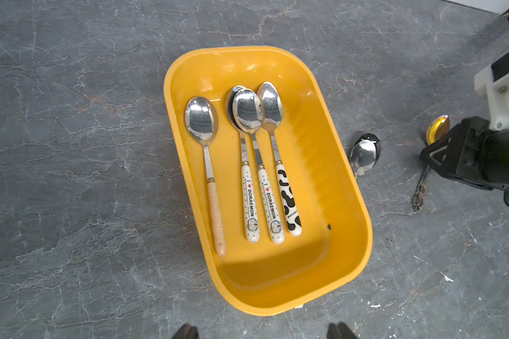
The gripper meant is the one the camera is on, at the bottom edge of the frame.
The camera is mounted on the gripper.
Compare the small steel spoon @ column 268, row 94 and the cow-patterned handle @ column 282, row 180: which is nearer the fingertips?

cow-patterned handle

